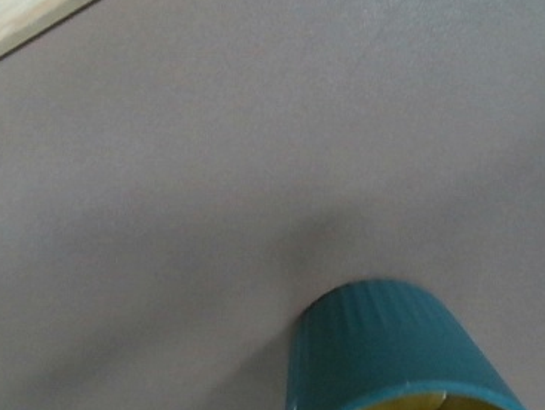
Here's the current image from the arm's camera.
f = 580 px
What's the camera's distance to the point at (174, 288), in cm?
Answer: 24.0 centimetres
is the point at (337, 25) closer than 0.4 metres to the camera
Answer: Yes
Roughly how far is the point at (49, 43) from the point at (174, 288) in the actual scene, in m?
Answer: 0.106 metres
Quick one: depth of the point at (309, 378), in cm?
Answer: 17.9 centimetres
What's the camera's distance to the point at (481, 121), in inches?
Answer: 8.8 inches
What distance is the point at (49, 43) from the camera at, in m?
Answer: 0.224 metres
